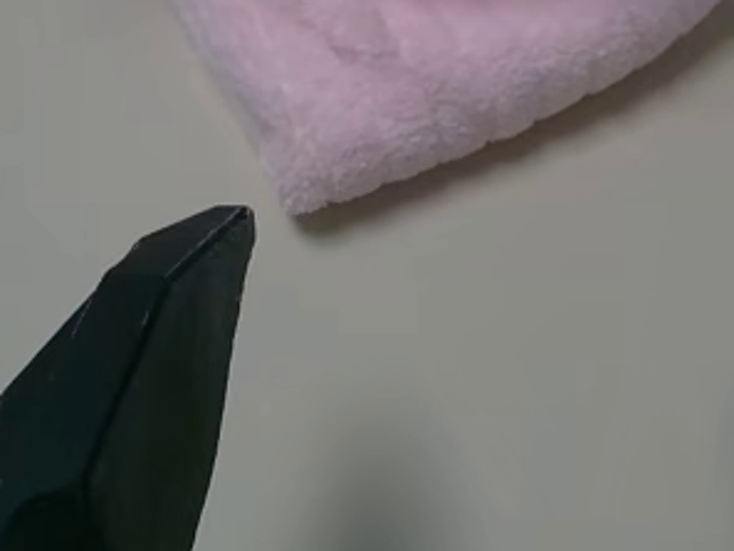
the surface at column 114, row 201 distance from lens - 19.5 cm.
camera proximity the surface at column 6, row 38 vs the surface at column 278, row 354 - The surface at column 278, row 354.
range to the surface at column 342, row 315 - 18.6 cm.
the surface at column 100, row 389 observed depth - 8.6 cm.
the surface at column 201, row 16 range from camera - 21.0 cm.
